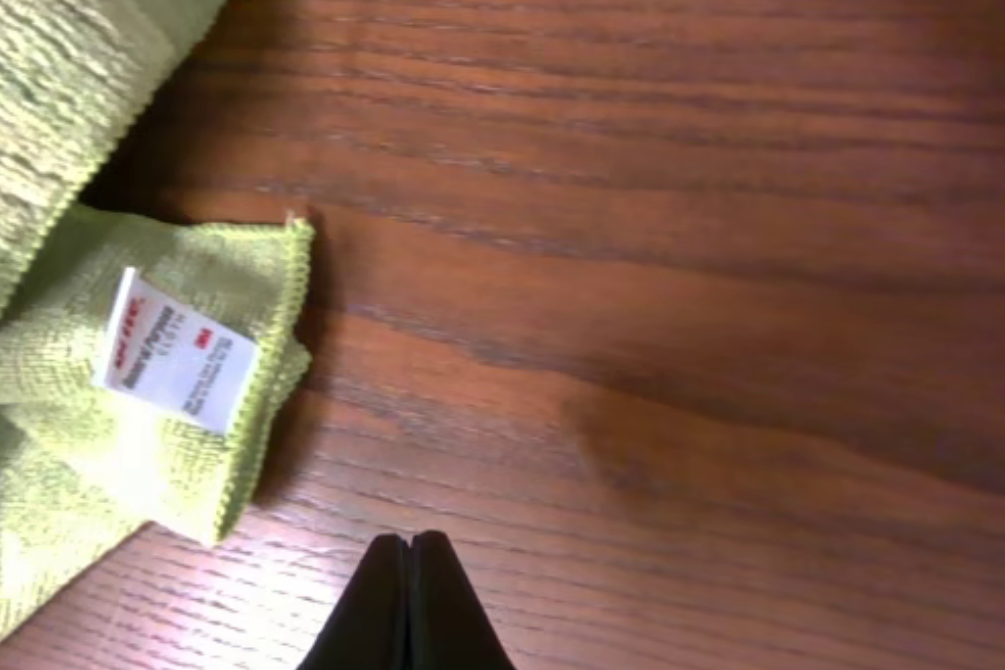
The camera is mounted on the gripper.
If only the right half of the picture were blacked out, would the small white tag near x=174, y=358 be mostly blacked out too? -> No
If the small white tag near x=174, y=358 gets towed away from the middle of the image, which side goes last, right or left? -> Right
